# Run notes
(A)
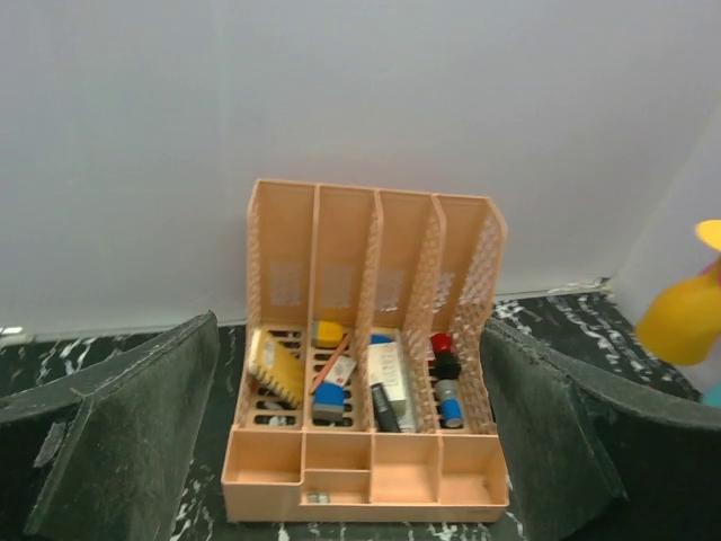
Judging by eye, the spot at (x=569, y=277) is 0.945 metres from the camera.
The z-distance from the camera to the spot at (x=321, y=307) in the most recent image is 0.731 metres.
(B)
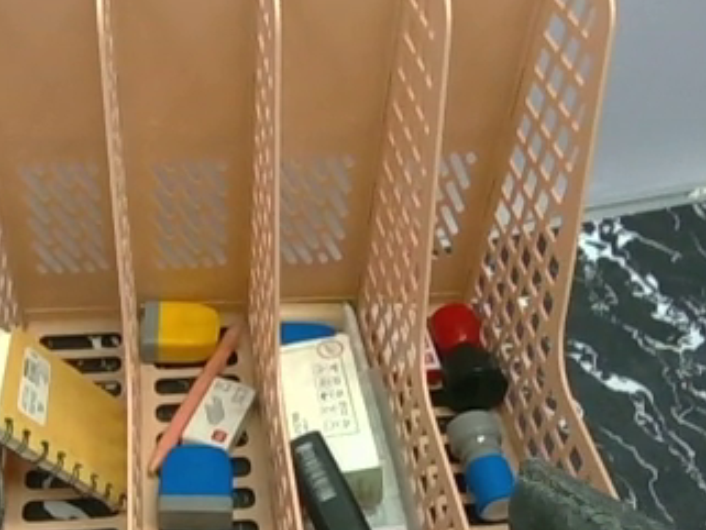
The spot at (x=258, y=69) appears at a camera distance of 0.482 metres.
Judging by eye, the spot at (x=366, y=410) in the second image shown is 0.542 metres from the camera.
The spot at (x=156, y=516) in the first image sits 0.103 metres from the camera.
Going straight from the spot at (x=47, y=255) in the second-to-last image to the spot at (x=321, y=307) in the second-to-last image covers 0.413 metres.
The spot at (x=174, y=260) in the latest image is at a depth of 0.581 metres.
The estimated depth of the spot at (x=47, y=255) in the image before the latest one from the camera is 0.636 metres.
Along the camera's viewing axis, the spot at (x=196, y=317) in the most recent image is 0.588 metres out.
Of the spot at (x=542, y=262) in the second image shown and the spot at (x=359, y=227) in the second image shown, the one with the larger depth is the spot at (x=359, y=227) in the second image shown.
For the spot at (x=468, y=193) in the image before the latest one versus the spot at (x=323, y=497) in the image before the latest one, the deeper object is the spot at (x=468, y=193) in the image before the latest one.
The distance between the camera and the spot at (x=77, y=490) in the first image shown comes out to 0.074 metres.
